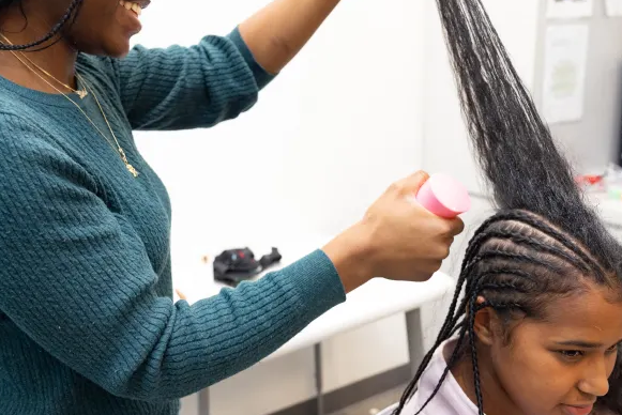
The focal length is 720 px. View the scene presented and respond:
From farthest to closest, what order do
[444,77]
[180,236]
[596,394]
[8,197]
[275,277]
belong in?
1. [444,77]
2. [180,236]
3. [596,394]
4. [275,277]
5. [8,197]

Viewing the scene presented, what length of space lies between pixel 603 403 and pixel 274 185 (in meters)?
1.31

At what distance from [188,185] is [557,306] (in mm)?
1355

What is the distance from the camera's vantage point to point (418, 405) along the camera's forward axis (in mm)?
1035

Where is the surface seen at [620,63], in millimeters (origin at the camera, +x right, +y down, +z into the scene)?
(1039, -486, 2493)

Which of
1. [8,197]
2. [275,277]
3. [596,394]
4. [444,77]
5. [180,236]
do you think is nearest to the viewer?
[8,197]

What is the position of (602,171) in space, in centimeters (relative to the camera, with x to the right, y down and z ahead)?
(99, -12, 253)

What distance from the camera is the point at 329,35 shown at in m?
2.28

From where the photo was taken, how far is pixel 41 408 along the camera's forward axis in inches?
31.0

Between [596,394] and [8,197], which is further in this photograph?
[596,394]

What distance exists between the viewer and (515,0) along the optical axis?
89.0 inches

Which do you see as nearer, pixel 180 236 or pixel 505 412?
pixel 505 412

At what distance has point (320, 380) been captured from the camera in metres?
2.52

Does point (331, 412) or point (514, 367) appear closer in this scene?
point (514, 367)

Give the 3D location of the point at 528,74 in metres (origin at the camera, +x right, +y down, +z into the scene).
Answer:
(0.66, -0.41, 2.24)

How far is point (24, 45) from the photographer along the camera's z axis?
773 millimetres

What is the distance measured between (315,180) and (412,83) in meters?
0.52

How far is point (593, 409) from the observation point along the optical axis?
3.73 ft

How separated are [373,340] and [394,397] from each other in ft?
0.77

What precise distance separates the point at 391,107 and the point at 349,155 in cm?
24

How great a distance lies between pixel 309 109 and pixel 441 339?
4.44 feet

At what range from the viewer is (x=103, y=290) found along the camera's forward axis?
69 centimetres

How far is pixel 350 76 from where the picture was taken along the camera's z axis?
2361 millimetres
